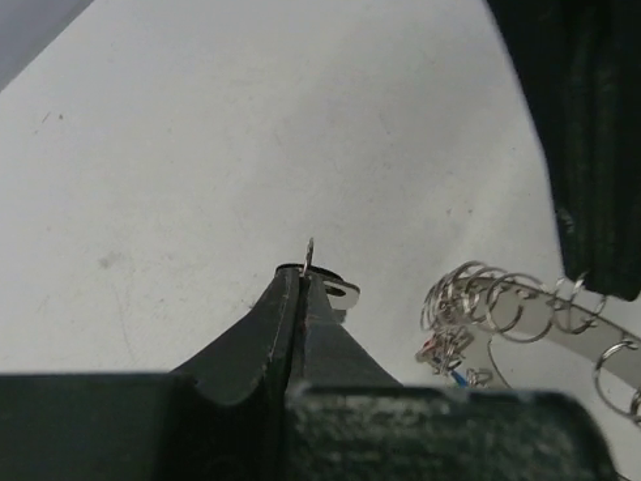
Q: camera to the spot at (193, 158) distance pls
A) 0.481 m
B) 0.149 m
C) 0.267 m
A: A
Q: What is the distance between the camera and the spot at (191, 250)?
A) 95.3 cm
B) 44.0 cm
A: B
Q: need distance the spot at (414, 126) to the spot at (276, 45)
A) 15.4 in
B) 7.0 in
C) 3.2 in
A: B
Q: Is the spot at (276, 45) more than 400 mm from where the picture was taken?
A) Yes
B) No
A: A
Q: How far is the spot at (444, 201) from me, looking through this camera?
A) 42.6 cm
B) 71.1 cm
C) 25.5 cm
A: A
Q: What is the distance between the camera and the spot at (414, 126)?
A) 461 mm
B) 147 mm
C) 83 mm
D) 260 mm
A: A
